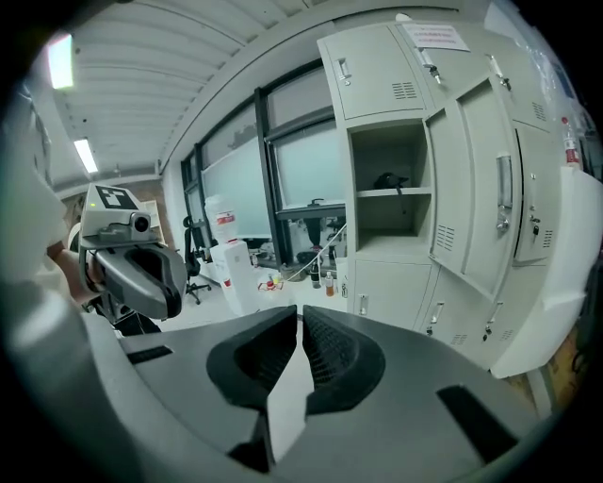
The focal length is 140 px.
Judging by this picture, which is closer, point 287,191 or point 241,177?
point 287,191

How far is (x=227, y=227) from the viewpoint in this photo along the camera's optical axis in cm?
131.0

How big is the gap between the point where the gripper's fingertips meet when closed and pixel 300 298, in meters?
1.207

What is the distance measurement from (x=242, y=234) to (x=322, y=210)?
134.2cm

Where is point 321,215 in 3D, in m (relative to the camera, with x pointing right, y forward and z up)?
(0.176, 1.280, 0.217)

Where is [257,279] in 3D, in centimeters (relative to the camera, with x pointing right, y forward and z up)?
(-52.4, 159.1, -47.3)

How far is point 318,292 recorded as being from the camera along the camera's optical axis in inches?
49.28

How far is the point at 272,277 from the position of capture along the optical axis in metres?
1.493

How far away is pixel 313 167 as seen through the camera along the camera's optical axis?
48.82 inches

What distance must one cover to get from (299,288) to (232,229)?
2.939 ft

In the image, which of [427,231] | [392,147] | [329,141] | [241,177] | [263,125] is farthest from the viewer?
[241,177]

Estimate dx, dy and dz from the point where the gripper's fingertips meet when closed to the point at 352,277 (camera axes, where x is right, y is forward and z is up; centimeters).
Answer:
(20.1, 41.4, -9.5)

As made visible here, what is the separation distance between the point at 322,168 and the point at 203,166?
94.12 inches

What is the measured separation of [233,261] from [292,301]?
0.680 metres

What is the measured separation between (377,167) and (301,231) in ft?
3.320

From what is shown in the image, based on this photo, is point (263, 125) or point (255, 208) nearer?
point (263, 125)

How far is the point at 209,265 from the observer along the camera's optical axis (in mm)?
2353

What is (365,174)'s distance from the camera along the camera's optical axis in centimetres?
74.0

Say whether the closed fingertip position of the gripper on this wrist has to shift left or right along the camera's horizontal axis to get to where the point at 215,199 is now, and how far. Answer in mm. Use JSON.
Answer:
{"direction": "left", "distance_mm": 816}

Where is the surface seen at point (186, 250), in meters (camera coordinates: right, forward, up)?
(-1.698, 1.736, -0.163)

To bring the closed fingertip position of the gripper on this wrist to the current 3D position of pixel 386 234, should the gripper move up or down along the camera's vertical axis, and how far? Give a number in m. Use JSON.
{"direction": "up", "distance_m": 0.078}

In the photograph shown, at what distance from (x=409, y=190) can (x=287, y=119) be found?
1434 millimetres

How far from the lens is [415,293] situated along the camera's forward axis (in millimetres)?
414

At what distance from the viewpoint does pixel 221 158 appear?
1837 millimetres

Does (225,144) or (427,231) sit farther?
(225,144)

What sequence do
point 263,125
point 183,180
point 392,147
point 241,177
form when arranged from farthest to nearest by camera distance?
point 183,180, point 241,177, point 263,125, point 392,147

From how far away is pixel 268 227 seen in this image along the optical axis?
5.647 feet
